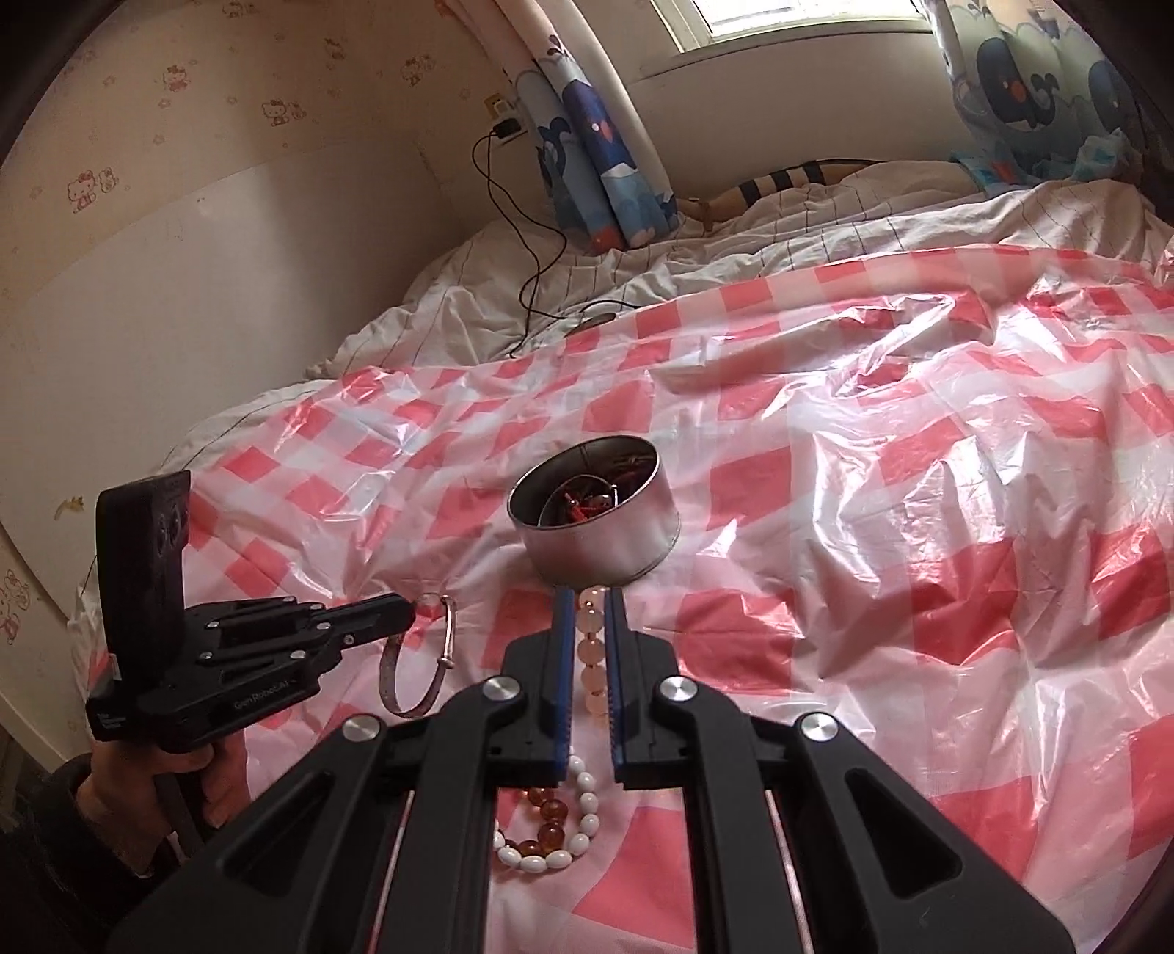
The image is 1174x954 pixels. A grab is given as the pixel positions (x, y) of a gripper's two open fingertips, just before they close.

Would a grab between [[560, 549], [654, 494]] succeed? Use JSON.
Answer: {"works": false, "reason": "too_narrow"}

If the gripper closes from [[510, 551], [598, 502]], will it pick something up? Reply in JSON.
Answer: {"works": true}

